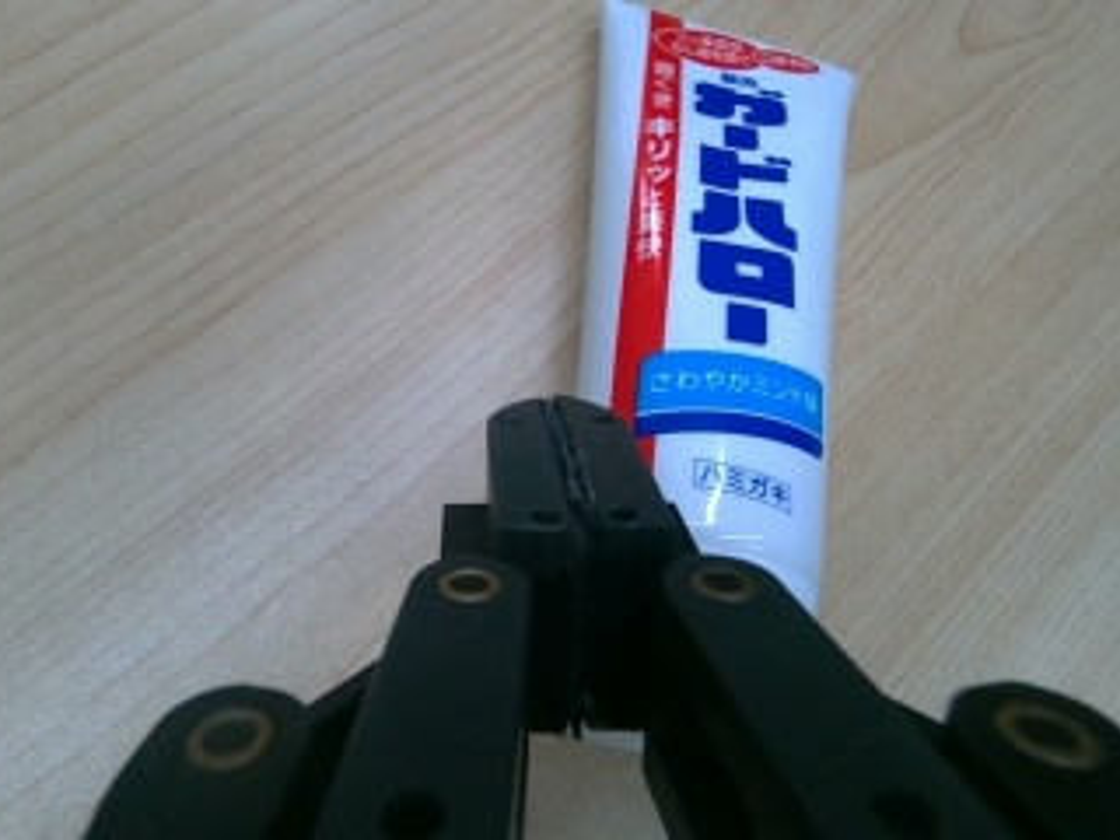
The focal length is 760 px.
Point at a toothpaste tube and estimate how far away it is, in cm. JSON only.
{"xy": [722, 113], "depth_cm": 14.9}
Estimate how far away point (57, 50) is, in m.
0.162
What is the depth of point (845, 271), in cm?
16.3
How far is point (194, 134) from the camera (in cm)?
15.8
